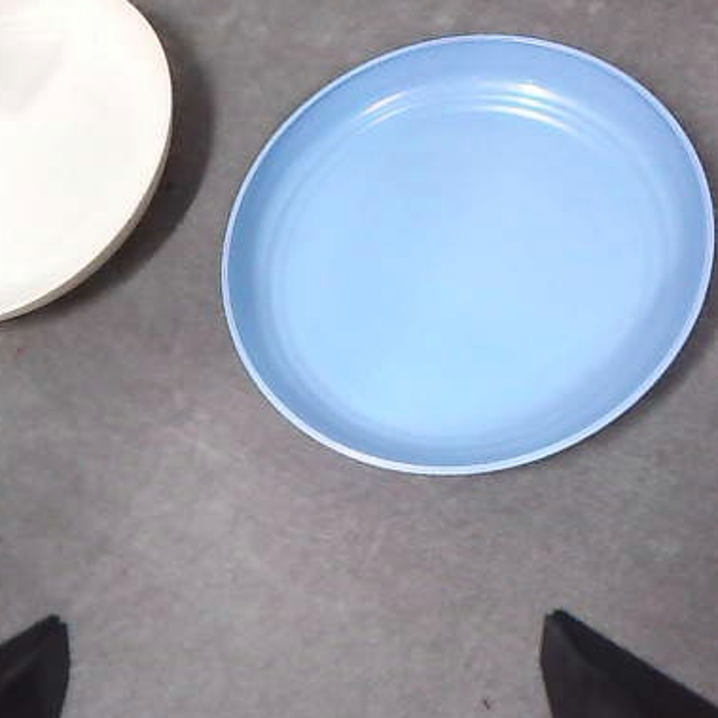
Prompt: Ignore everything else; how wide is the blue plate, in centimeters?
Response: about 19.9 centimeters

